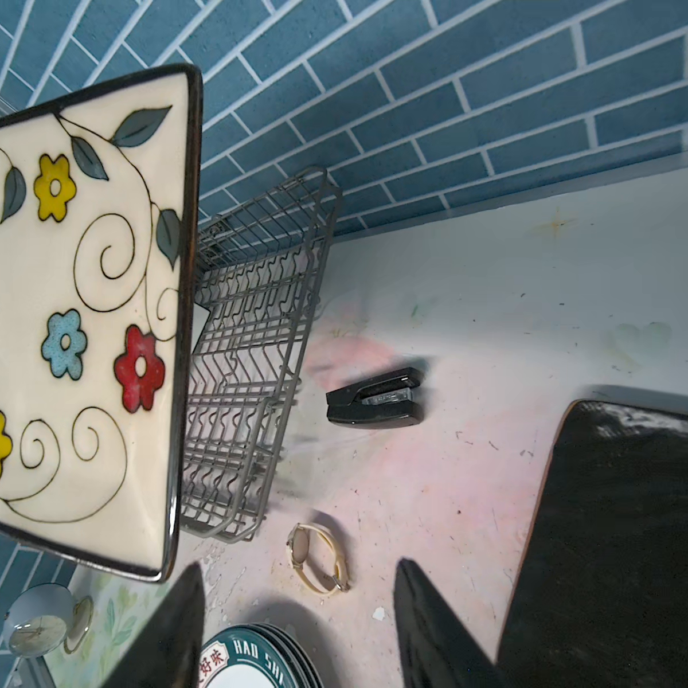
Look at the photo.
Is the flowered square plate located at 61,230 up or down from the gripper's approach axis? up
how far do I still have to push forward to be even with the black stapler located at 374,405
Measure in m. around 0.264 metres
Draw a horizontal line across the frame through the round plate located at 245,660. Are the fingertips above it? yep
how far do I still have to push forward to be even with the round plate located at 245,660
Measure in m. around 0.137 metres
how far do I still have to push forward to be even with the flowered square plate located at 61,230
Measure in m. around 0.140 metres
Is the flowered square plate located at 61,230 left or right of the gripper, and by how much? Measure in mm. 118 millimetres to the left
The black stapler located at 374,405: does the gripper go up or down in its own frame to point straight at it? down
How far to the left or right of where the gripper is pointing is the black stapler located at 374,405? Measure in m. 0.082 metres to the right
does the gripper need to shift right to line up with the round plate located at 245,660 nope
